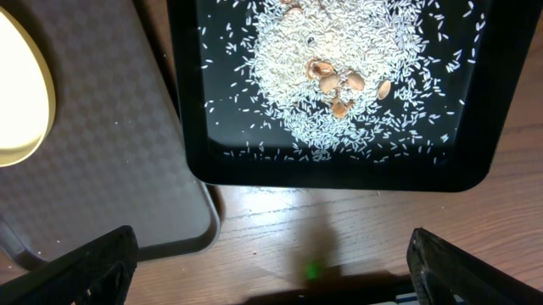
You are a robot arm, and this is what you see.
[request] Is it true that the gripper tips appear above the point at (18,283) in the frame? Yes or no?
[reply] Yes.
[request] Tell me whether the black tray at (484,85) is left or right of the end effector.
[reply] I'd say right.
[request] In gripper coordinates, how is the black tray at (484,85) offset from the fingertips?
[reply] Move the gripper 0.188 meters right, 0.025 meters up and 0.172 meters forward.
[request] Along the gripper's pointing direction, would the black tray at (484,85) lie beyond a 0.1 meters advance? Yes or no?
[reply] yes
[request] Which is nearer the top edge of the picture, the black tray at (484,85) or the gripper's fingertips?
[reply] The black tray at (484,85) is closer to the top edge than the gripper's fingertips.
